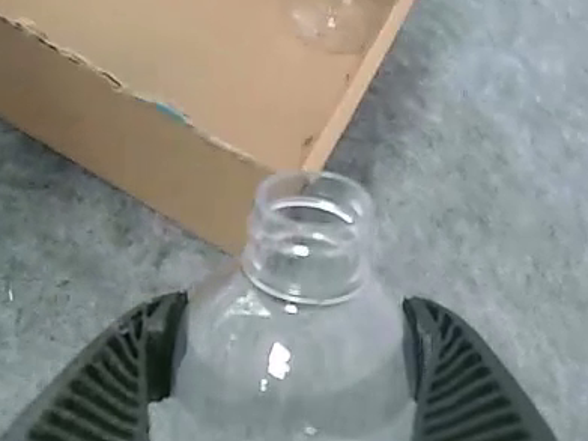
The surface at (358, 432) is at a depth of 11.7 centimeters.
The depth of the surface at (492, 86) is 38.7 centimeters.
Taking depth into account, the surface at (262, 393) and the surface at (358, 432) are 1.8 centimeters apart.
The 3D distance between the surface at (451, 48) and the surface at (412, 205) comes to 12.0 centimeters.
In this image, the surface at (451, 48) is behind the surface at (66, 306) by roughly 15.0 centimeters.
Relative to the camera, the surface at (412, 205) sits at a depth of 32.5 centimeters.
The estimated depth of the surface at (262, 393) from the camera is 11.3 centimeters.
